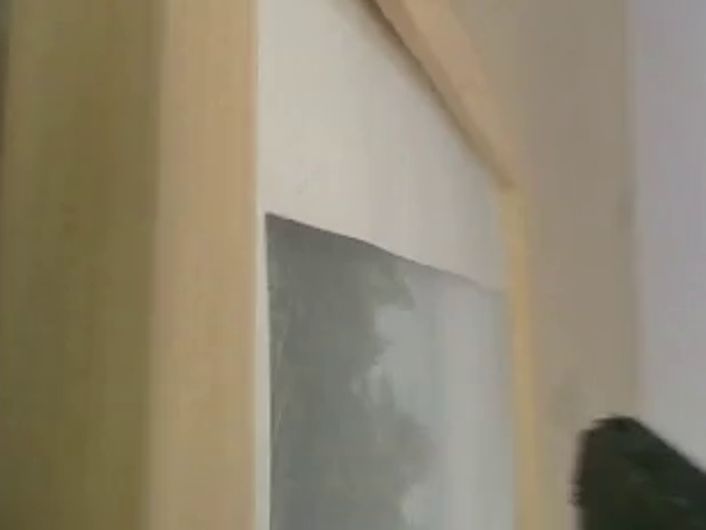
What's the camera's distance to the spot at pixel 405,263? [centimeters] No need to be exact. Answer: 23 cm.
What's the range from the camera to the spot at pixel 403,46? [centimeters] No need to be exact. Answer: 23 cm.
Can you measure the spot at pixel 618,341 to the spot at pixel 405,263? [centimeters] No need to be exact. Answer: 39 cm.
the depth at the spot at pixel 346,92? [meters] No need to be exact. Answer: 0.19 m.
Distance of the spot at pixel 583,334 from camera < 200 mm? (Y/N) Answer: N.
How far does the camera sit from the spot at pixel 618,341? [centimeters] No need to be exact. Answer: 59 cm.
